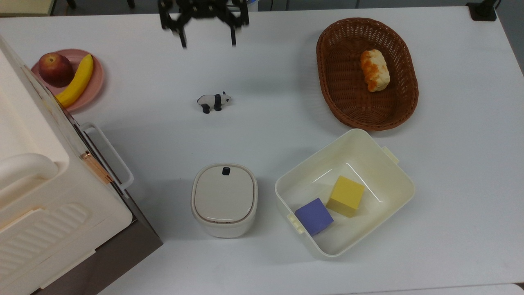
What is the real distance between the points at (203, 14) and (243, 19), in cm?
6.8
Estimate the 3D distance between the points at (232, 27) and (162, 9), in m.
0.118
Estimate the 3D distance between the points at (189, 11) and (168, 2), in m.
0.038
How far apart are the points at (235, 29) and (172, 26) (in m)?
0.107
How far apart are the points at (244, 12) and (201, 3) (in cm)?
7.1
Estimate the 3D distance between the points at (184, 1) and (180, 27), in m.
0.052
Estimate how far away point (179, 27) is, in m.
0.622
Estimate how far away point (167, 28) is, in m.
0.619
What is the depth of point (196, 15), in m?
0.607
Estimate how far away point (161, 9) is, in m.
0.591
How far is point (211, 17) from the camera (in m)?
0.612
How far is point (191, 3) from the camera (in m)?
0.587
